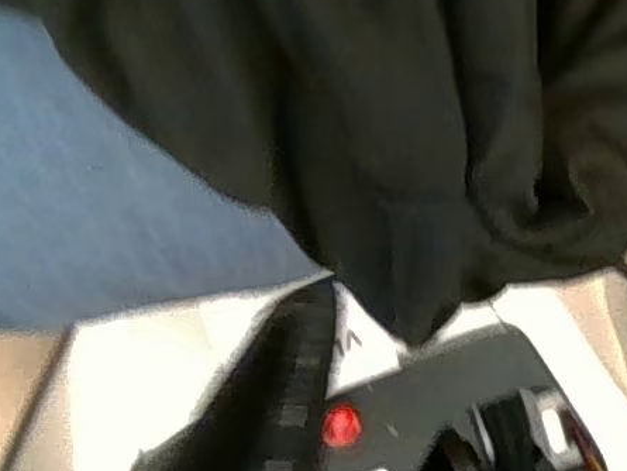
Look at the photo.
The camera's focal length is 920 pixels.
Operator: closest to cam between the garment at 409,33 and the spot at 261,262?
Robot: garment at 409,33
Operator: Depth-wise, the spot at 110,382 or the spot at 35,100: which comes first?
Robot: spot at 35,100
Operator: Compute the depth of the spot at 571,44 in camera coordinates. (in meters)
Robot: 0.230
